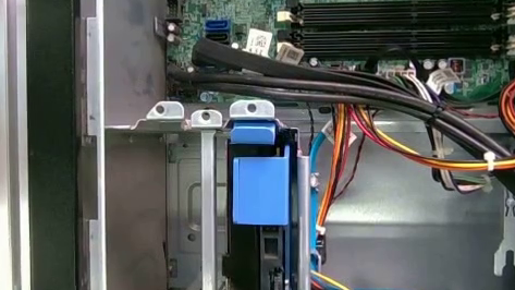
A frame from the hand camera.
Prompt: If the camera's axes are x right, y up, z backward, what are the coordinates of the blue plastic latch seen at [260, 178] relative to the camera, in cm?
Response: 0.3, -1.0, -16.9

